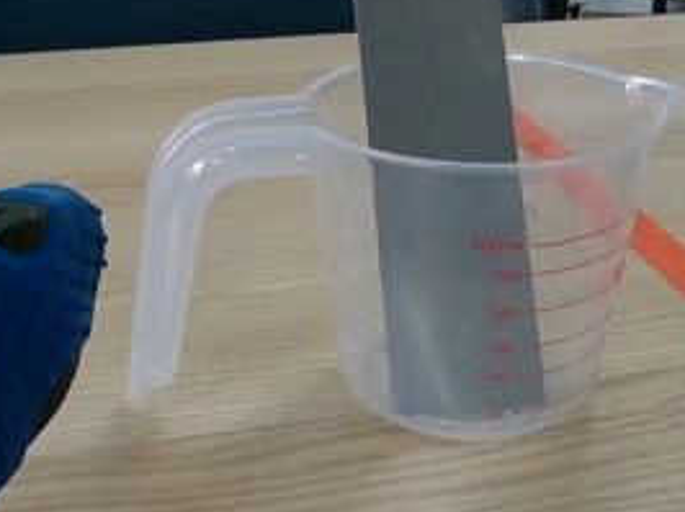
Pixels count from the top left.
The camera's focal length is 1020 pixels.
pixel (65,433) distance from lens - 28 centimeters
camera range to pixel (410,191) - 23 centimeters
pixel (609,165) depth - 23 centimeters
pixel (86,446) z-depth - 27 centimeters
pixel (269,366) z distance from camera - 31 centimeters
